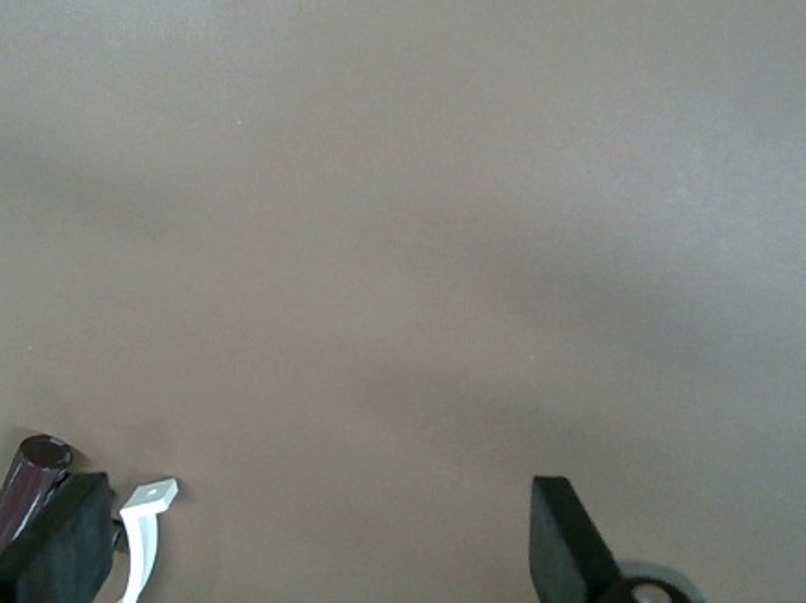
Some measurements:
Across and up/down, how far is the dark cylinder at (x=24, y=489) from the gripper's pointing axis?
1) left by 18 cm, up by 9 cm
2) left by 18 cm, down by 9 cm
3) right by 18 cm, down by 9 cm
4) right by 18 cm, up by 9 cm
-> 2
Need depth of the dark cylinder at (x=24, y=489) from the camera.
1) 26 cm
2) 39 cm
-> 2
